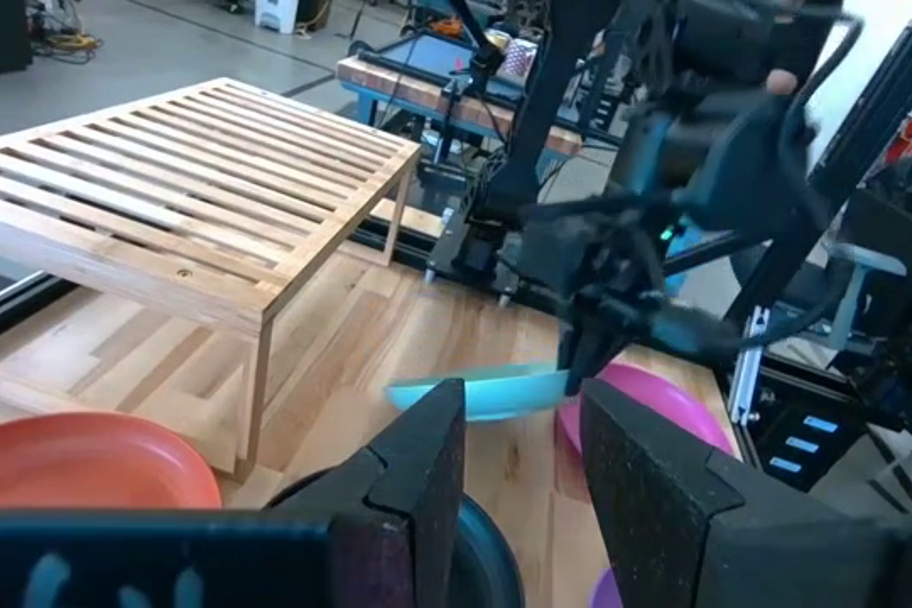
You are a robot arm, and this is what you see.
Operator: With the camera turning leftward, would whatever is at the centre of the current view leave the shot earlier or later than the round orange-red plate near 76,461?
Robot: earlier
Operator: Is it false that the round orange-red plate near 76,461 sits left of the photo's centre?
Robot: no
